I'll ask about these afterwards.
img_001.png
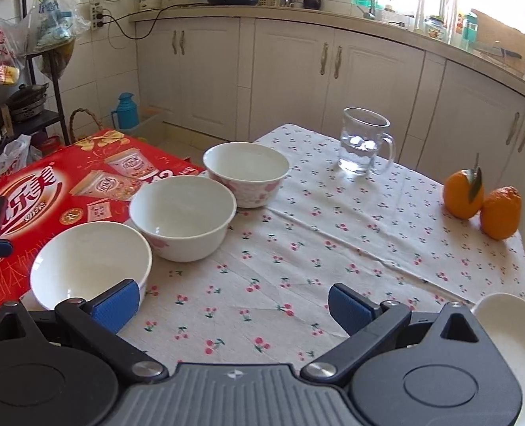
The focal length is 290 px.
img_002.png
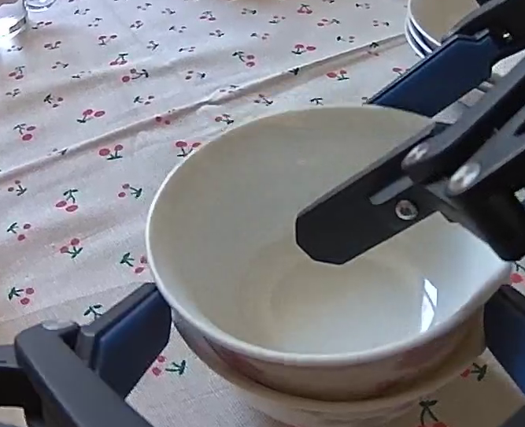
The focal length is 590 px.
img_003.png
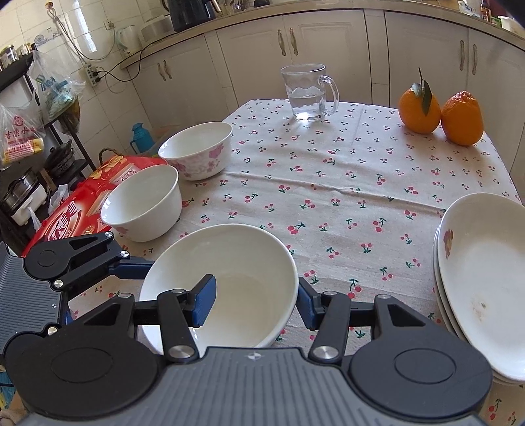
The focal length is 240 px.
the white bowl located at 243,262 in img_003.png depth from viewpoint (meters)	0.166
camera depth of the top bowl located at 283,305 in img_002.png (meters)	0.184
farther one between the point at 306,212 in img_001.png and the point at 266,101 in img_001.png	point at 266,101 in img_001.png
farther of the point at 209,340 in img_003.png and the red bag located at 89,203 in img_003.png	red bag located at 89,203 in img_003.png
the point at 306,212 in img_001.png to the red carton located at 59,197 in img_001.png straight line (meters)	0.393
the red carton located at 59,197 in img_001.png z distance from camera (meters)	0.403
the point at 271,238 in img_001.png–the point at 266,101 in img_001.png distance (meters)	1.143
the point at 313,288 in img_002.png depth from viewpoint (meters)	0.187
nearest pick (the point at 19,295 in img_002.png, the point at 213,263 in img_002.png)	point at 213,263 in img_002.png
